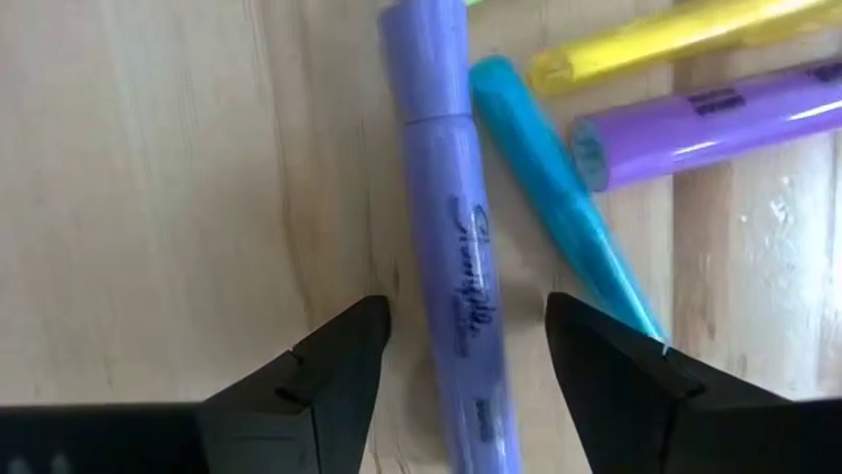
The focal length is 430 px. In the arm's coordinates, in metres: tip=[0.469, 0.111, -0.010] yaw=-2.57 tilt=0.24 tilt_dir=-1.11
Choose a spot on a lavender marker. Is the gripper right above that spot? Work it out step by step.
Lavender marker: pixel (446, 250)
Spot straight below the gripper: (469, 312)
Error right in the image: about -0.007 m
Error up in the image: about 0.019 m
Image right, in the arm's axes = (cos(yaw), sin(yaw)) = (cos(-2.57), sin(-2.57)) = (-0.841, -0.541)
Image up, in the arm's axes = (-sin(yaw), cos(yaw)) = (0.541, -0.841)
Move = error right * image right + error up * image up = -0.007 * (-0.841, -0.541) + 0.019 * (0.541, -0.841) = (0.016, -0.012) m
Goal = tip + move = (0.469, 0.111) + (0.016, -0.012) = (0.485, 0.099) m
Length of the move = sqrt(0.016^2 + (-0.012)^2) = 0.02000 m
Lined up (within 0.02 m)? 0.02000 >= 0.02, so no
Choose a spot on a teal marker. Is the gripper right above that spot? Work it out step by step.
Teal marker: pixel (553, 198)
Spot straight below the gripper: (469, 312)
Error right in the image: about 0.016 m
Error up in the image: about 0.029 m
Image right, in the arm's axes = (cos(yaw), sin(yaw)) = (cos(-2.57), sin(-2.57)) = (-0.841, -0.541)
Image up, in the arm's axes = (-sin(yaw), cos(yaw)) = (0.541, -0.841)
Move = error right * image right + error up * image up = 0.016 * (-0.841, -0.541) + 0.029 * (0.541, -0.841) = (0.002, -0.033) m
Goal = tip + move = (0.469, 0.111) + (0.002, -0.033) = (0.471, 0.078) m
Length of the move = sqrt(0.002^2 + (-0.033)^2) = 0.033 m
Lined up (within 0.02 m)? 0.033 >= 0.02, so no
